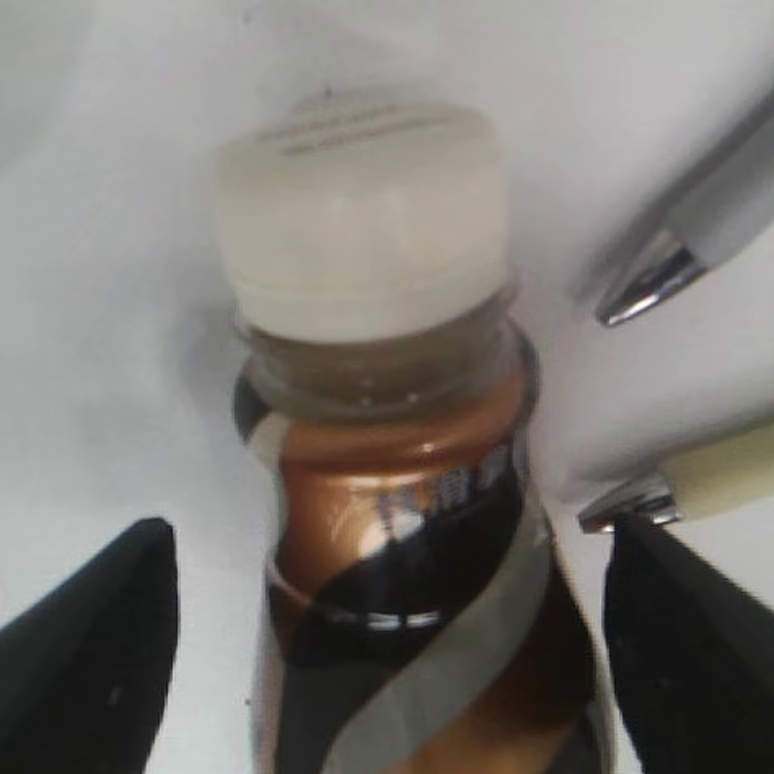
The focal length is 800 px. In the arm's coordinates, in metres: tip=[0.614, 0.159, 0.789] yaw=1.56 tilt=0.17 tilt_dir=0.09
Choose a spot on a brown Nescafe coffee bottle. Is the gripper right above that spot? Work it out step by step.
Brown Nescafe coffee bottle: pixel (429, 659)
Spot straight below the gripper: (393, 576)
Offset right in the image ≈ 0.004 m
Offset up in the image ≈ 0.010 m (as if seen from straight overhead; perspective puts the point's pixel below the landing spot)
Image right, in the arm's axes = (cos(yaw), sin(yaw)) = (cos(1.56), sin(1.56)) = (0.011, 1.000)
Image up, in the arm's axes = (-sin(yaw), cos(yaw)) = (-1.000, 0.011)
Move = offset right × image right + offset up × image up = 0.004 × (0.011, 1.000) + 0.010 × (-1.000, 0.011) = (-0.010, 0.004) m
Goal = tip + move = (0.614, 0.159) + (-0.010, 0.004) = (0.604, 0.163) m
Distance to move = √((-0.010)² + 0.004²) = 0.011 m
Lined up (within 0.02 m)? 0.011 < 0.02, so yes
